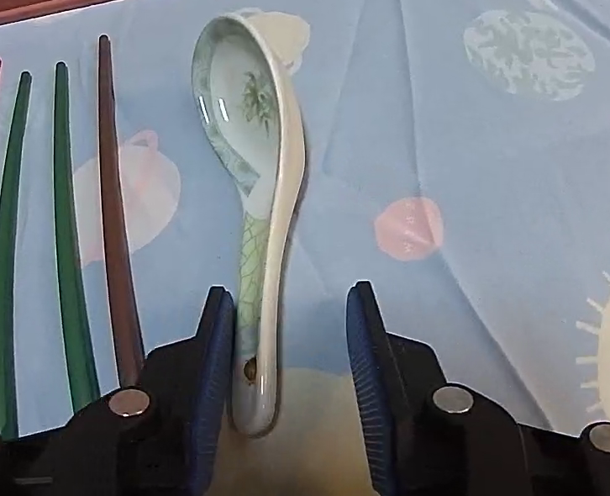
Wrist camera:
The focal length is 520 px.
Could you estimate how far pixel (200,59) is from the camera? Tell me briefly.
15.5 cm.
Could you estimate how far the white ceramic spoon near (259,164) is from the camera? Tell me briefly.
15.1 cm.
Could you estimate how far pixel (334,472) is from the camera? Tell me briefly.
11.1 cm.
